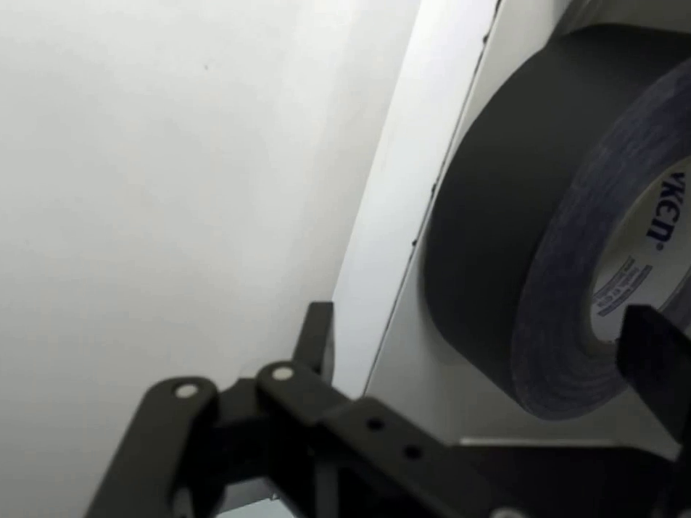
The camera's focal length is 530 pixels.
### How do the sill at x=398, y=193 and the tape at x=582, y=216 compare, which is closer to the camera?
The tape.

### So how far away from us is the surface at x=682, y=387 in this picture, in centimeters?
12.3 cm.

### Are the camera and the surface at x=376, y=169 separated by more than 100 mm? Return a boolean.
True

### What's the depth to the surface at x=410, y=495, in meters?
0.075 m.

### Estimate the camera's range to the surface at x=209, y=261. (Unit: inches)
8.8 in.

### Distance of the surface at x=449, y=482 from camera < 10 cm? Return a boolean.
True

